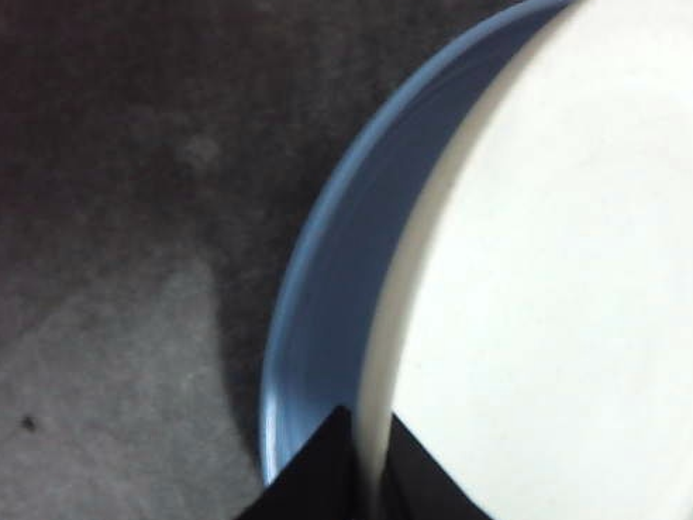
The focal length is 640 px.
Q: How long would a straight line from the surface at <534, 171> to the surface at <554, 133> be in centimeters?
A: 0.9 cm
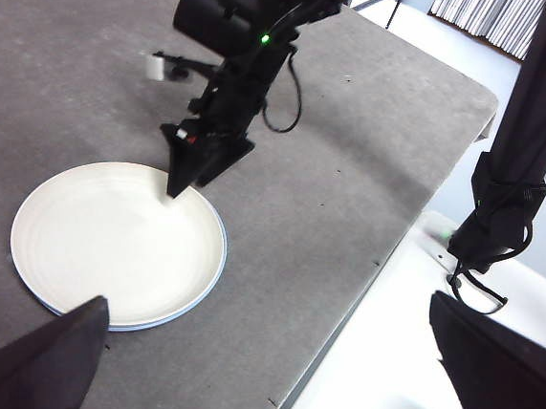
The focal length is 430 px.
Q: How long would a straight line from the surface at <351, 354> to the surface at <139, 314> be in centimeters?
A: 21.9 cm
